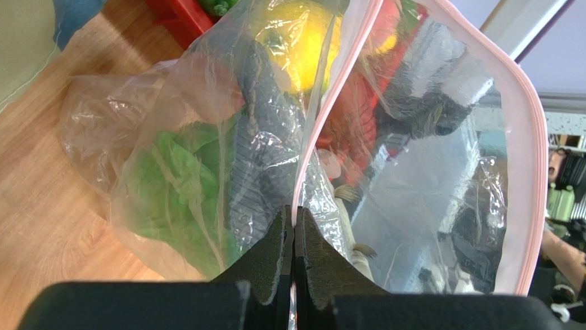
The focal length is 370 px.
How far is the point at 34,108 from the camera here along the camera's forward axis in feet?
0.876

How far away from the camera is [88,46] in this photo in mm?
286

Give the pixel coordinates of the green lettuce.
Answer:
(176, 192)

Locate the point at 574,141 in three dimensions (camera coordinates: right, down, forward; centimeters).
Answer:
(288.2, -24.5, 367.7)

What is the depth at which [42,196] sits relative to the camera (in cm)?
28.1

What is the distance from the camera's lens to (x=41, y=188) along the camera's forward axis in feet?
0.918

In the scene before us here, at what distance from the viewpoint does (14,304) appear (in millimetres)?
279

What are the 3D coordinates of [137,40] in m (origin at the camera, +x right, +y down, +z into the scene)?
(-0.133, -0.106, 0.312)

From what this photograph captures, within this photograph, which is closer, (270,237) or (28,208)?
(270,237)

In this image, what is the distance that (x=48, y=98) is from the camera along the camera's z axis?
272mm

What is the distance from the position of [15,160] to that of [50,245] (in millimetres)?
73

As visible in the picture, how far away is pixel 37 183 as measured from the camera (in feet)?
0.910

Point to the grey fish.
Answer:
[265,150]

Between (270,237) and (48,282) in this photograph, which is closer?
(270,237)

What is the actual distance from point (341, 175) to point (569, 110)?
2.602 feet

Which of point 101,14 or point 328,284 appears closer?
point 328,284

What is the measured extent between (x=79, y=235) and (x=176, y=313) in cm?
32.6

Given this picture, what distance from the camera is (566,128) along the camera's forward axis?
2.369 m

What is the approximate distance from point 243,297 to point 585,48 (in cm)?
86.2
